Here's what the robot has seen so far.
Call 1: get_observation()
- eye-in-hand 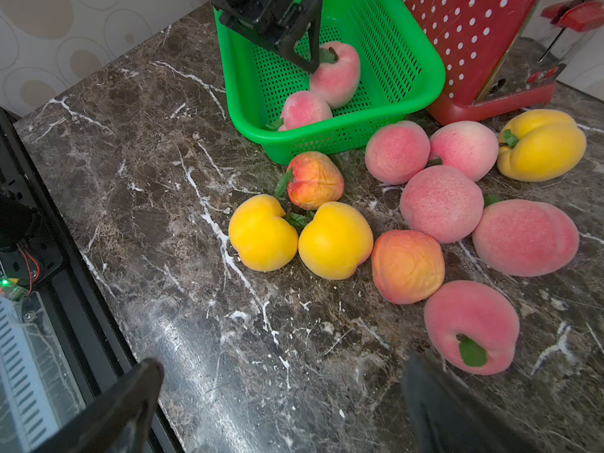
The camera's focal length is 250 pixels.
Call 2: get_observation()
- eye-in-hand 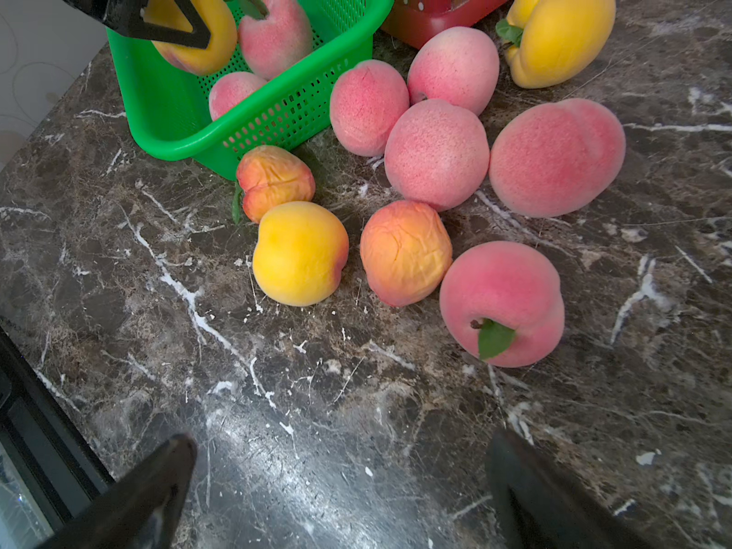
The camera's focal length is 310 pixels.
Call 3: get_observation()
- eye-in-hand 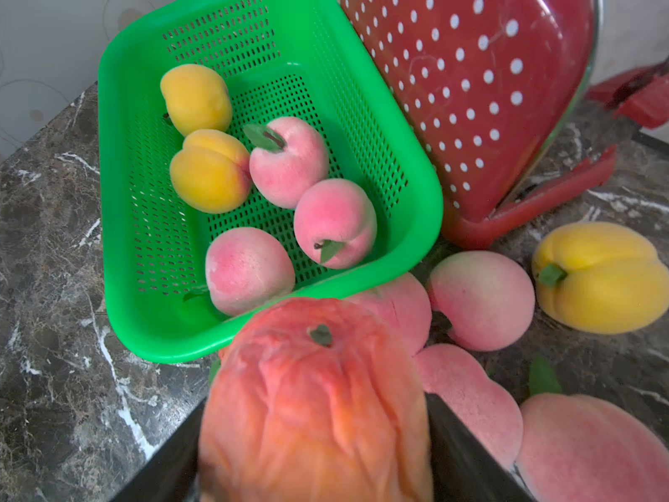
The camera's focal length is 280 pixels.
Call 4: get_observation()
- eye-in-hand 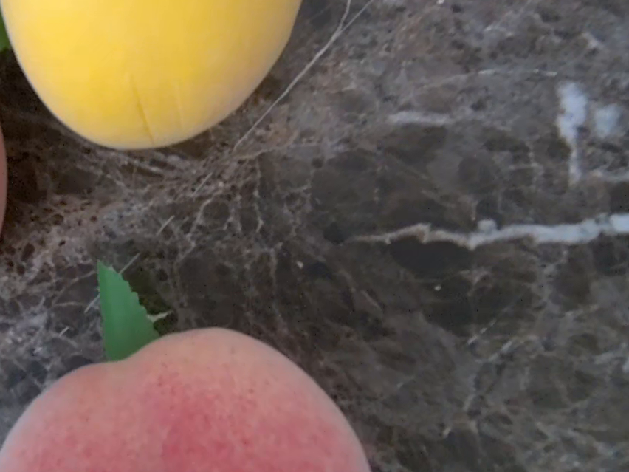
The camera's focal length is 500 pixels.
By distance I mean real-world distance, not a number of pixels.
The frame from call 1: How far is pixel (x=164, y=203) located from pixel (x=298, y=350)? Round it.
27 centimetres

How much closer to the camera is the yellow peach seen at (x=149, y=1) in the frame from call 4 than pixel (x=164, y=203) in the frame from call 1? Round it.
27 centimetres

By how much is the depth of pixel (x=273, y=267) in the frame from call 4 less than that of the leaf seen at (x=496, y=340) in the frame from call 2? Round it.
3 centimetres

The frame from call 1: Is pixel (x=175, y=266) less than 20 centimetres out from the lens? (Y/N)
N

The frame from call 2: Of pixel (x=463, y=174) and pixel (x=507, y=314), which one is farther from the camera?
Pixel (x=463, y=174)

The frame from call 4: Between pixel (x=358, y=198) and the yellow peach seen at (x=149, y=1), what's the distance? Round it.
8 centimetres

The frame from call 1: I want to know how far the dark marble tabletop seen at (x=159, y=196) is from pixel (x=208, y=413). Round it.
28 centimetres

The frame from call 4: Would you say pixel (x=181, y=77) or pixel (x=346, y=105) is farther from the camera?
Pixel (x=346, y=105)

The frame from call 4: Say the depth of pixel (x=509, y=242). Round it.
16 centimetres

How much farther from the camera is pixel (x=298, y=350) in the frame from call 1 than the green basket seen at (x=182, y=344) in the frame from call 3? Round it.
10 centimetres

